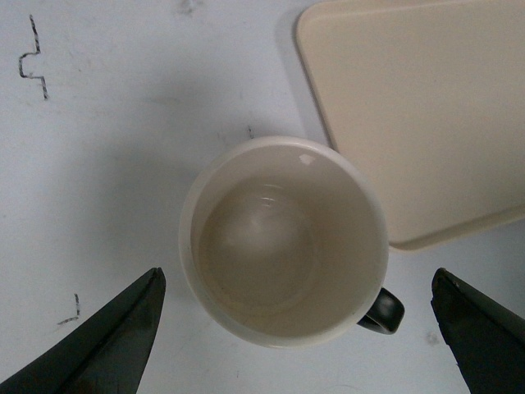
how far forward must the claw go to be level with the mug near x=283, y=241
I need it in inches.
About 4.2in.
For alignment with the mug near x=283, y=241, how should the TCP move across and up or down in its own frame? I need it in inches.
Right by 0.2in / down by 2.7in.
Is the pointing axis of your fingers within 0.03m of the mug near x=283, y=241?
Nope.
